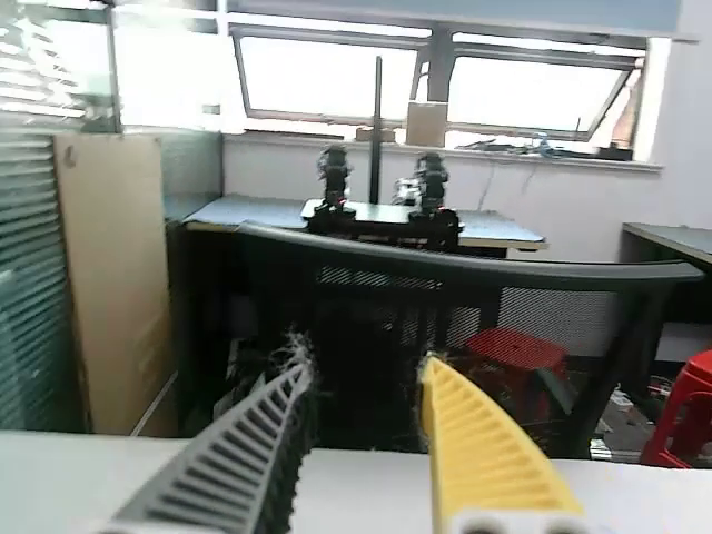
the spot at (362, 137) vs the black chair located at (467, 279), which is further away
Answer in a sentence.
The spot at (362, 137) is the more distant one.

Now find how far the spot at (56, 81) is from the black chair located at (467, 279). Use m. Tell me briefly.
Just about 0.54 m.

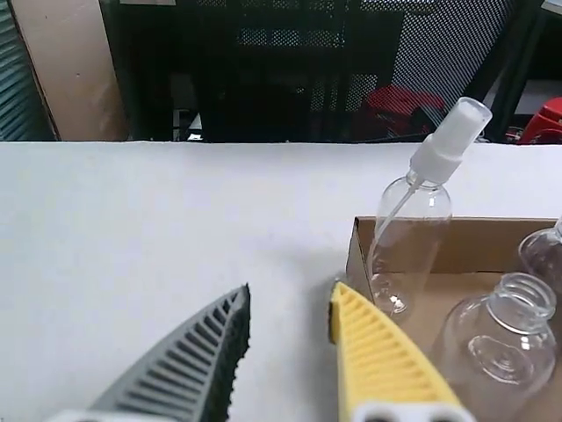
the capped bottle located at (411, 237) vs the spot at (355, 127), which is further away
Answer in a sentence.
The spot at (355, 127) is the more distant one.

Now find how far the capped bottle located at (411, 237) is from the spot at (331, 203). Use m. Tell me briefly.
Just about 0.11 m.

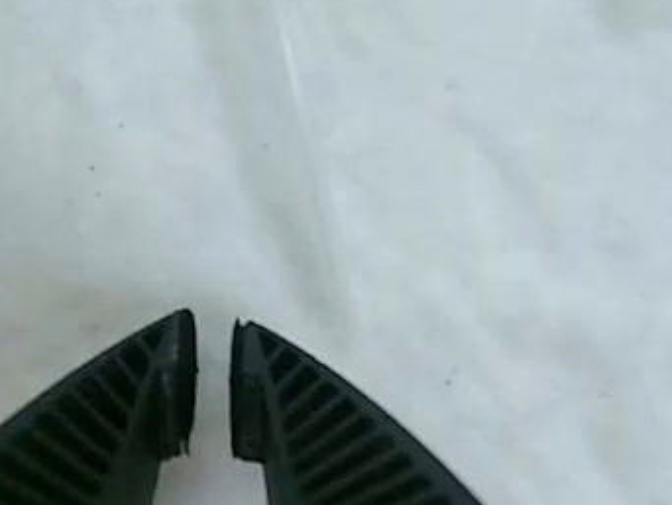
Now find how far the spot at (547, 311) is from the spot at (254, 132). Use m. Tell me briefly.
Just about 0.05 m.

